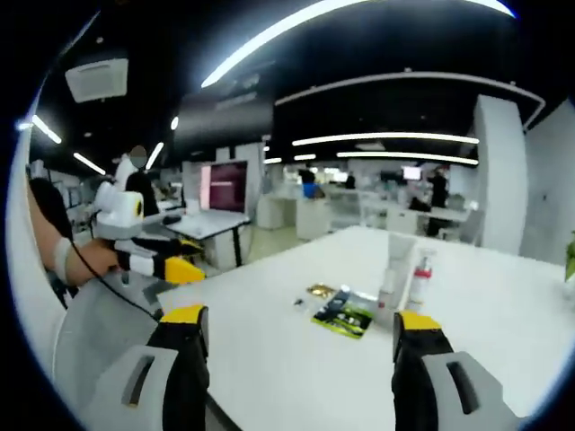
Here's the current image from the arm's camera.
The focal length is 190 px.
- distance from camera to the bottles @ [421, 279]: 28.4 centimetres
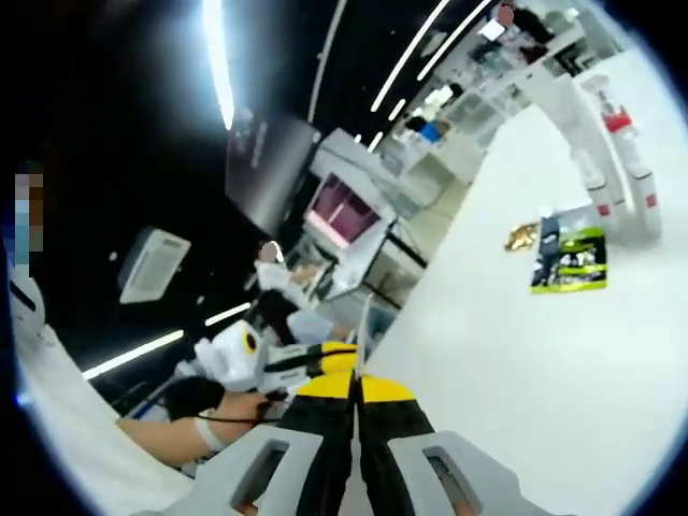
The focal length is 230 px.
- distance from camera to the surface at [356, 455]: 22.1 centimetres
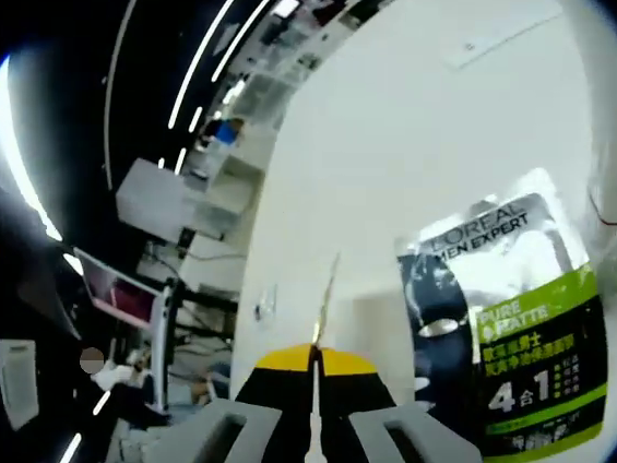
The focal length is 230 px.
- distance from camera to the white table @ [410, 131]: 19.6 centimetres
